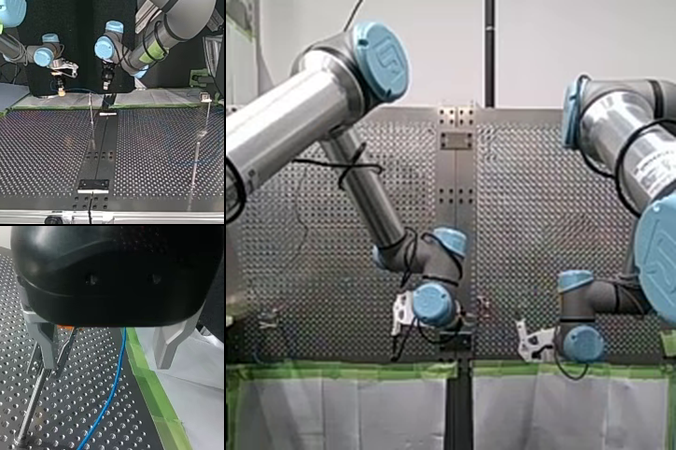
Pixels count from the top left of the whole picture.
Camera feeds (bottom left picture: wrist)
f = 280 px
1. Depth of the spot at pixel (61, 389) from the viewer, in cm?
41.0 cm
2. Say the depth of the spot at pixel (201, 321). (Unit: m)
0.936 m
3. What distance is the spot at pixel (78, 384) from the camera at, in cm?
43.4 cm
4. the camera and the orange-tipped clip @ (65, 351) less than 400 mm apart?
Yes
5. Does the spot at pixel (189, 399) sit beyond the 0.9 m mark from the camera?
No
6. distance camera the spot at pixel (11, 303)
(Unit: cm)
55.7 cm
